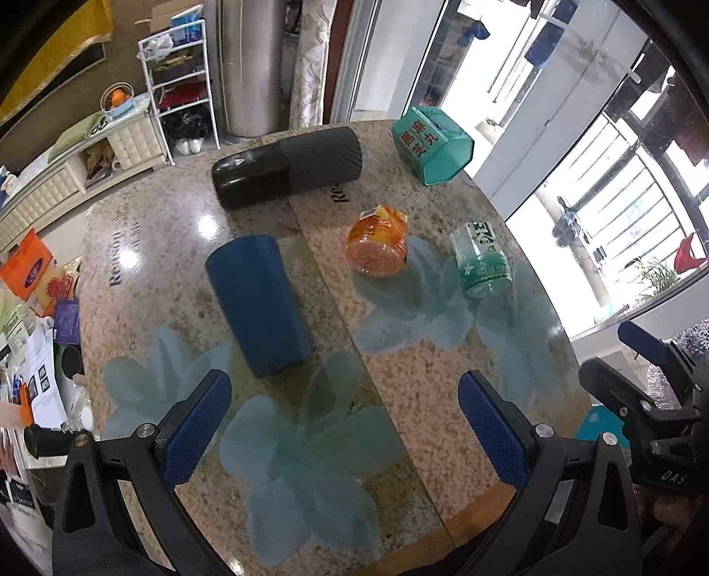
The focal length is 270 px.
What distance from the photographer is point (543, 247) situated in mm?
1531

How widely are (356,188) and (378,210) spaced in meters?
0.108

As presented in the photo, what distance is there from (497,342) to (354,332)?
18.9 centimetres

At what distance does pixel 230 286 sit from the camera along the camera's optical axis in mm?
212

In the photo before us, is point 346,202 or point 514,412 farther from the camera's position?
point 346,202

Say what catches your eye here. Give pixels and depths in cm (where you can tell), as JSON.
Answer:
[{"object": "black cylinder", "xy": [288, 166], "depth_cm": 27.7}, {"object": "orange jar", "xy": [379, 248], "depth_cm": 25.8}, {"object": "teal box", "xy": [432, 144], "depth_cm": 32.2}, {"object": "dark blue cup", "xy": [257, 306], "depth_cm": 21.3}, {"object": "round stone table", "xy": [425, 381], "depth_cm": 27.6}, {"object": "clear green-labelled jar", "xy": [481, 262]}]

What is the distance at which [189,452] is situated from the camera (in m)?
0.068

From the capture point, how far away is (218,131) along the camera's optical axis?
1.287 m

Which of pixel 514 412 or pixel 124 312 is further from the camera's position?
pixel 124 312

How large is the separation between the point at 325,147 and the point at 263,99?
1.355m

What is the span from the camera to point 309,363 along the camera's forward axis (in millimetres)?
264

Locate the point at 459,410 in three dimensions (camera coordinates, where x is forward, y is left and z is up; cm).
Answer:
(26.9, -12.4, -13.0)

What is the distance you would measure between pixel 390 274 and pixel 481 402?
0.211m

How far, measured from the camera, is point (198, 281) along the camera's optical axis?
274 mm

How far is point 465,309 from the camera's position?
31.9 cm

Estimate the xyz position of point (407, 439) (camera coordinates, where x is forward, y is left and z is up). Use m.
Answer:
(0.249, -0.060, -0.149)

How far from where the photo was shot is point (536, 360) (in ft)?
1.021

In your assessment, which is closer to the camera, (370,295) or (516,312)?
(370,295)
